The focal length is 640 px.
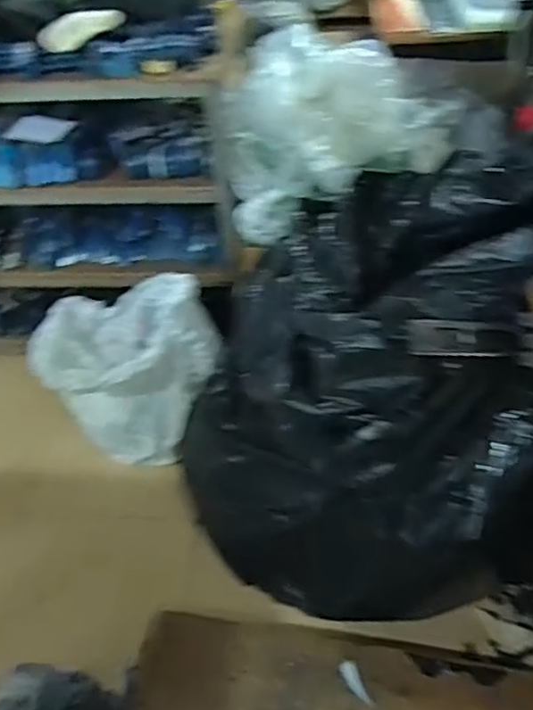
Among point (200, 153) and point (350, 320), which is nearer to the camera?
point (350, 320)

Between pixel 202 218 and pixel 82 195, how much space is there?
0.340 m

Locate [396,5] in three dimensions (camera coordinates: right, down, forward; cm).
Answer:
(37.3, -100.3, 174.1)

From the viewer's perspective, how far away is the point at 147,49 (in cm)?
152.0

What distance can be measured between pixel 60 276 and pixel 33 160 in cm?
45.5

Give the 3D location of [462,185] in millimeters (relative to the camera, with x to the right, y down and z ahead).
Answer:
(361, -313, 1139)

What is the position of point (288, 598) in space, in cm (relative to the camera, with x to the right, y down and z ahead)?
(5.6, 59.3, 162.2)

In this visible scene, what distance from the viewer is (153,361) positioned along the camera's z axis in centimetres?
170.2

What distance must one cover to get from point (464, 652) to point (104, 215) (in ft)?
4.826

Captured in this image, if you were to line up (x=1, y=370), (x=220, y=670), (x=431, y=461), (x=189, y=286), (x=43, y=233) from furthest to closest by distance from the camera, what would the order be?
(x=1, y=370) → (x=43, y=233) → (x=189, y=286) → (x=220, y=670) → (x=431, y=461)

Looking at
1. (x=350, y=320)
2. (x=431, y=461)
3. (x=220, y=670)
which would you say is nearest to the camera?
(x=350, y=320)

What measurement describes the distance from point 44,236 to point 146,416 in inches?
24.90

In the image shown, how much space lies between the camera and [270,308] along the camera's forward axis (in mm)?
1422

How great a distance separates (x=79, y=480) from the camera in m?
1.787

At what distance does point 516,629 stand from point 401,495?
589 mm

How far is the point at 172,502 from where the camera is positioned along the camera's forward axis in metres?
1.818

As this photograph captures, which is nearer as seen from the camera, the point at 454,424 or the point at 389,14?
the point at 454,424

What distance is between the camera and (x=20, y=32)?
1629mm

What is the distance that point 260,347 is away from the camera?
1455mm

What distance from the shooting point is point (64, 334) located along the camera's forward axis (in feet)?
5.766

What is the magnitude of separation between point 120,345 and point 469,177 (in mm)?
1068

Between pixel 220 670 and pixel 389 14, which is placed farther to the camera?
pixel 389 14

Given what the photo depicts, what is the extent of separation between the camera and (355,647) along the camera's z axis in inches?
55.14
